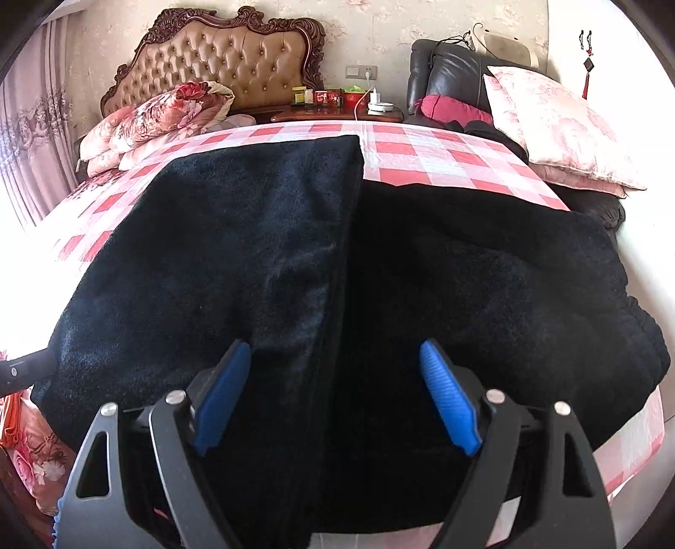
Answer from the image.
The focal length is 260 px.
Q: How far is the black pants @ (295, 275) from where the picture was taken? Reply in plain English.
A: Roughly 13.7 cm.
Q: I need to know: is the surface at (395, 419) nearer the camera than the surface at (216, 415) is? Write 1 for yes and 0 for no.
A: 0
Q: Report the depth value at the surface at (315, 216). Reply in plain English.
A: It's roughly 15.7 cm from the lens.
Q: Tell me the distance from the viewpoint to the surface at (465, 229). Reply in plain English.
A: 17.2 cm.
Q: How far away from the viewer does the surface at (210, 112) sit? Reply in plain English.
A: Estimated at 107.6 cm.
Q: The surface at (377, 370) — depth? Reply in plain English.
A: Its depth is about 11.4 cm.
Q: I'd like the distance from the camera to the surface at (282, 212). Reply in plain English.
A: I'd estimate 16.7 cm.
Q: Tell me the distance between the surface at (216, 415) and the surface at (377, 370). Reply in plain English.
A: Estimated: 7.3 cm.
